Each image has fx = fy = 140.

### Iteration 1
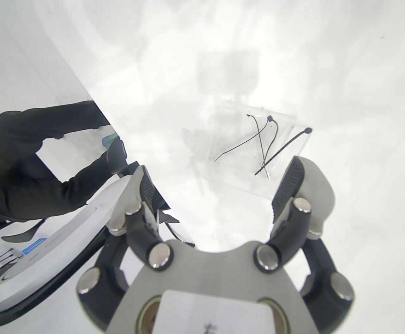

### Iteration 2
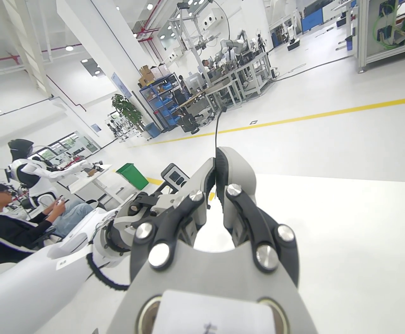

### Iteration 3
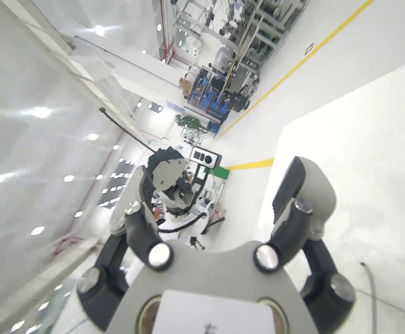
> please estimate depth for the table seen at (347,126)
about 327 millimeters
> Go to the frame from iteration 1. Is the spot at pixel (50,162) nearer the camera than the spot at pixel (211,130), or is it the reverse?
the spot at pixel (211,130)
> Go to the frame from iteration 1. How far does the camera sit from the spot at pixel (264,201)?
about 224 millimeters
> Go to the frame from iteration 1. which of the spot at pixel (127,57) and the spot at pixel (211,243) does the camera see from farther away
the spot at pixel (211,243)
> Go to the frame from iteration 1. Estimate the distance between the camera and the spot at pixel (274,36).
about 138 millimeters
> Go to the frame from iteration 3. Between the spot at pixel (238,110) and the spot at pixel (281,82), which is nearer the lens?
the spot at pixel (281,82)
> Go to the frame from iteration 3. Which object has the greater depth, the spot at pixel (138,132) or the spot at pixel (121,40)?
the spot at pixel (138,132)
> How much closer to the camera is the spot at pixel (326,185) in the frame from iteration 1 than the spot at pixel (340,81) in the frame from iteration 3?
1171 millimeters
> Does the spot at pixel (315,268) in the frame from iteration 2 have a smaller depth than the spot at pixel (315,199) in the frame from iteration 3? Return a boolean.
false
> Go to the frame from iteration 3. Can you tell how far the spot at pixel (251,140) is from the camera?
about 2486 millimeters
